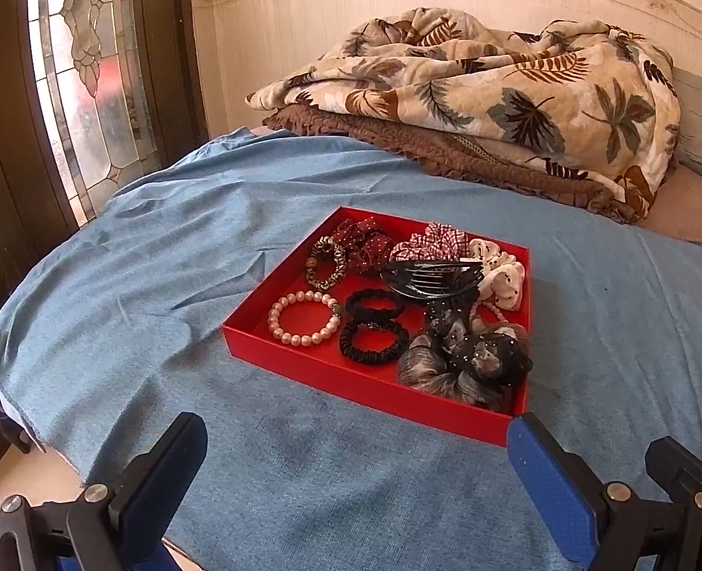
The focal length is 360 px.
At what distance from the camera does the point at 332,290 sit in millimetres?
356

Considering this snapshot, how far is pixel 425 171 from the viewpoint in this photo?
64.0 centimetres

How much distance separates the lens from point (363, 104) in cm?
62.7

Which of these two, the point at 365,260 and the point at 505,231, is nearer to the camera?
the point at 365,260

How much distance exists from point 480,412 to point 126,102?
1.19m

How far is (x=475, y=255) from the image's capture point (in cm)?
36.0

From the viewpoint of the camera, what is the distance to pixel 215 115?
3.800 ft

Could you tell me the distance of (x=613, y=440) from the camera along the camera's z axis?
0.681ft

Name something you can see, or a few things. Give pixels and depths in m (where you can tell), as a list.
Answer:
- grey-black hairpiece [467,367]: 0.221 m
- stained-glass door [72,69]
- pearl bracelet [303,318]
- folded leaf-print quilt [477,80]: 0.557 m
- red tray [361,381]: 0.237 m
- blue cloth [303,502]: 0.191 m

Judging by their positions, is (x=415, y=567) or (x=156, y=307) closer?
(x=415, y=567)

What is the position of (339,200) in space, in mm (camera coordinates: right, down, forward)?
(-18, -128, 526)

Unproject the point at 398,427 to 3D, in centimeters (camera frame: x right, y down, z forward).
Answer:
(3.3, 10.0, 23.7)

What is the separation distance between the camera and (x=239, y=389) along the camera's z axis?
0.26 m

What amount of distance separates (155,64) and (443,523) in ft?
4.28

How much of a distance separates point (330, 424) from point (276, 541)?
9.3 centimetres

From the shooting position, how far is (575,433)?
21.7 cm

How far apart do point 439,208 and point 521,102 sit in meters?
0.26

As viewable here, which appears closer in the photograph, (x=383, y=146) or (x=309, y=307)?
(x=309, y=307)
